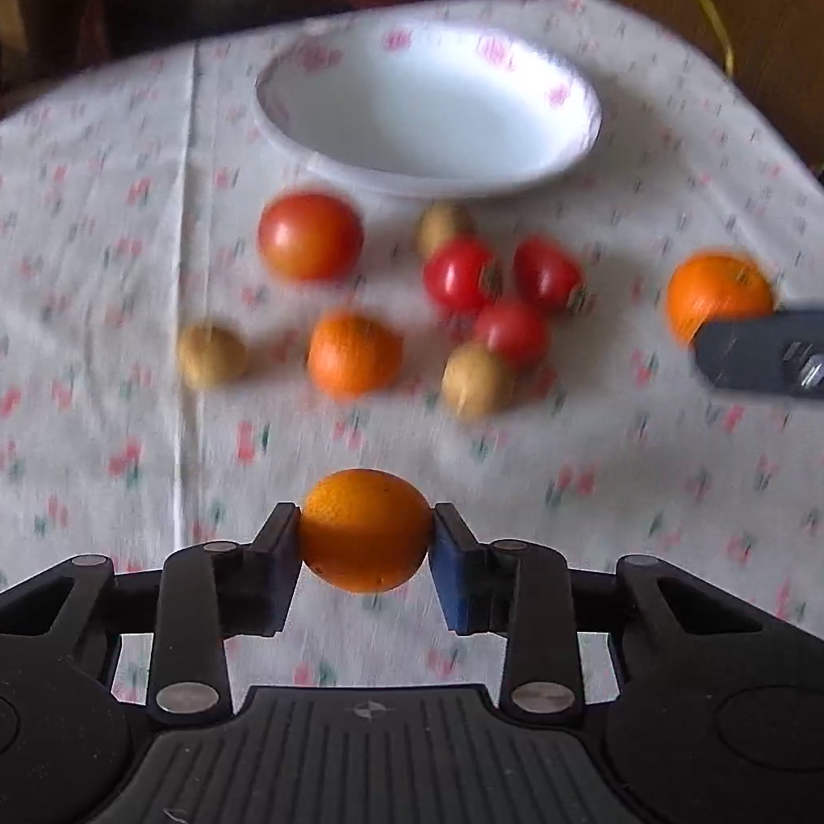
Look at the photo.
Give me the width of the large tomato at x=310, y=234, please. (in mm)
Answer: 42 mm or so.
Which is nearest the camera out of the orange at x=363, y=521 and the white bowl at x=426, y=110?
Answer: The orange, I think.
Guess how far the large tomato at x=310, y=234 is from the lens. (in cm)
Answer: The camera is 22.7 cm from the large tomato at x=310, y=234.
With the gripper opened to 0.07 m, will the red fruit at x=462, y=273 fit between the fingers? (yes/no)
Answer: yes
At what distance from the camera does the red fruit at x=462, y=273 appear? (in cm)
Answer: About 22.3 cm.
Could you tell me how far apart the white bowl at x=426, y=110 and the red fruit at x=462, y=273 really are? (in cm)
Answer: Just about 15.6 cm.
